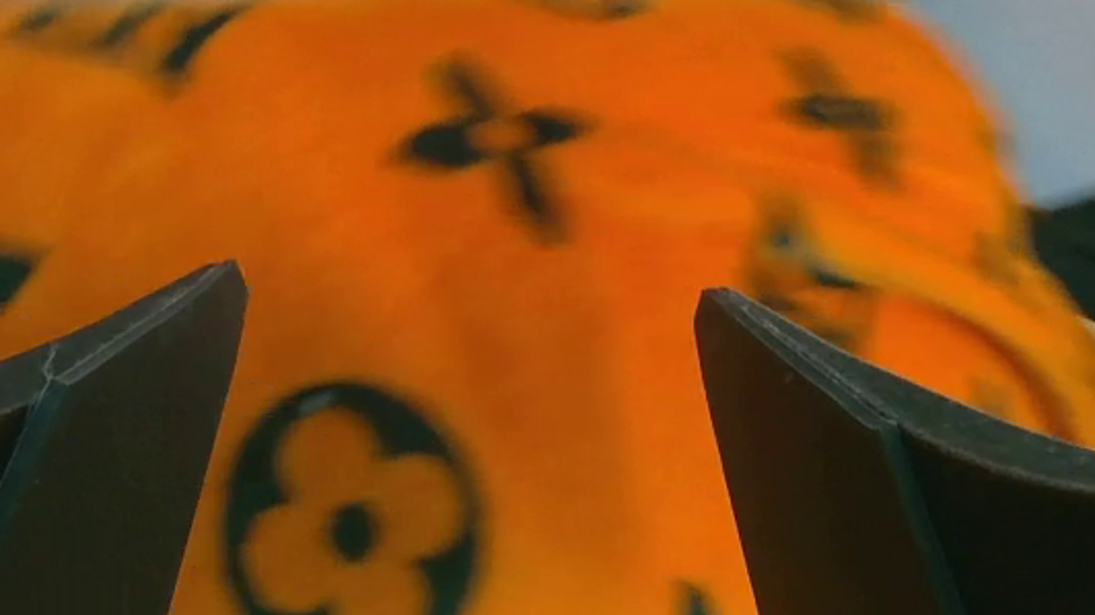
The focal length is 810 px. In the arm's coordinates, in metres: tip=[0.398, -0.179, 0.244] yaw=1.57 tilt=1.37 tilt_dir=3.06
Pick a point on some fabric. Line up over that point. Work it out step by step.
Fabric: at (480, 192)
Spot straight below the gripper: (405, 344)
Offset right in the picture ≈ 0.014 m
Offset up in the picture ≈ 0.037 m
Picture right, in the arm's axes = (cos(yaw), sin(yaw)) = (cos(1.57), sin(1.57)) = (0.001, 1.000)
Picture up, in the arm's axes = (-sin(yaw), cos(yaw)) = (-1.000, 0.001)
Move = offset right * picture right + offset up * picture up = 0.014 * (0.001, 1.000) + 0.037 * (-1.000, 0.001) = (-0.037, 0.014) m
Target = tip + move = (0.398, -0.179) + (-0.037, 0.014) = (0.361, -0.165) m
Distance to move = sqrt((-0.037)^2 + 0.014^2) = 0.040 m
Lined up to begin with (within 0.02 m)? 0.040 >= 0.02, so no
